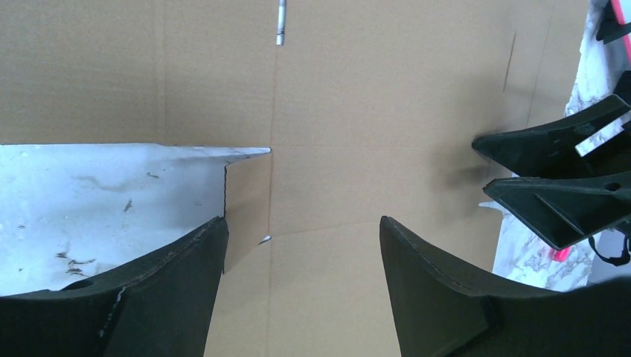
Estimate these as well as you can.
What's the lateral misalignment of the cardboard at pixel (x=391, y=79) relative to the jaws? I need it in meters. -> 0.063 meters to the right
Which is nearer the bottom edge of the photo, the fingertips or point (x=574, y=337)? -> point (x=574, y=337)
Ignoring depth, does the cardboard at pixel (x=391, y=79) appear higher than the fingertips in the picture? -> yes
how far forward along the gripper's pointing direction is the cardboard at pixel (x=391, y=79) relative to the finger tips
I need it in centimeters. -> 13.2 centimeters
